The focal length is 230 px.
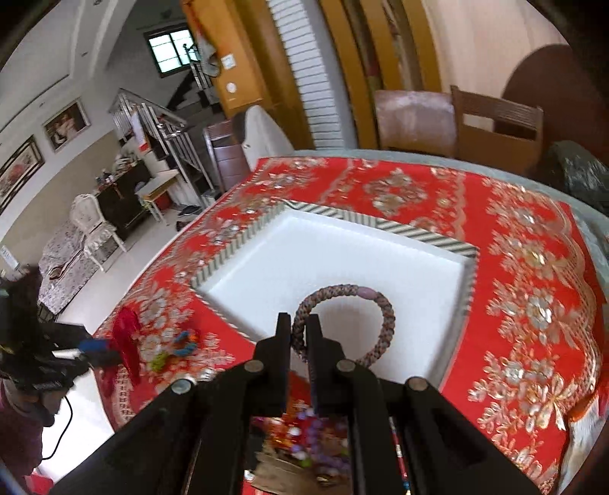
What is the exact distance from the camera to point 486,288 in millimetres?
215

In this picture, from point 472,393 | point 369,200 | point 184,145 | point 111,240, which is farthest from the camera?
point 111,240

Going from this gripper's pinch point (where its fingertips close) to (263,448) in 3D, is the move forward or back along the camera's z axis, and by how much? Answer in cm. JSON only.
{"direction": "forward", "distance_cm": 3.2}

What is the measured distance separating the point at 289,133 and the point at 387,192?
94.2cm

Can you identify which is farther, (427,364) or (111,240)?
(111,240)

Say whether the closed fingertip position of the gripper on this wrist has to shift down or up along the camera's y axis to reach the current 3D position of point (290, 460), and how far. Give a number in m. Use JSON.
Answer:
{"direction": "down", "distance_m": 0.149}

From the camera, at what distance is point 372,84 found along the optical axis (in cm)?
81.5

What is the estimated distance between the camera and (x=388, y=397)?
0.215 ft

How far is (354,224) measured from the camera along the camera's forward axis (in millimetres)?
335

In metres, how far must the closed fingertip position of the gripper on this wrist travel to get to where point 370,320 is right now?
0.142

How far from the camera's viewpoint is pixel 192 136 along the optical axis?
6.730 feet

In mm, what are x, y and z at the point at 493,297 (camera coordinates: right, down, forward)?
(242, 45, 203)

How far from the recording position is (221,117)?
10.029ft

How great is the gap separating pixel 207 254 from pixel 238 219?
0.107 meters

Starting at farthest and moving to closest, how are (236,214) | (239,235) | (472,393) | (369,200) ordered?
1. (236,214)
2. (369,200)
3. (239,235)
4. (472,393)

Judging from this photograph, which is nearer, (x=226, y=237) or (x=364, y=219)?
(x=364, y=219)

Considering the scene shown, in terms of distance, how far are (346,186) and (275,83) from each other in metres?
0.940

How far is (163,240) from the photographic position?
225.4cm

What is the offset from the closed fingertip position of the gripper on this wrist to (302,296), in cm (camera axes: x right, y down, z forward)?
(1.0, 0.8, 16.2)

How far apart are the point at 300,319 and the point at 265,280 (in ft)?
0.692

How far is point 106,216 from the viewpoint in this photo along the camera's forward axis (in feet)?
7.860

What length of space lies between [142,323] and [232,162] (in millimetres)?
986

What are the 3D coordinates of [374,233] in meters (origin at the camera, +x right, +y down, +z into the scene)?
(0.115, -0.038, 0.320)

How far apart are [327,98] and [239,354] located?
114.1 cm

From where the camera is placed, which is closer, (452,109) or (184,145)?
(452,109)

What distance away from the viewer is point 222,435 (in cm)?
4.6

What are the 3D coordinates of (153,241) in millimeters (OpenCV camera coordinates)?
(-1609, -223, 2325)
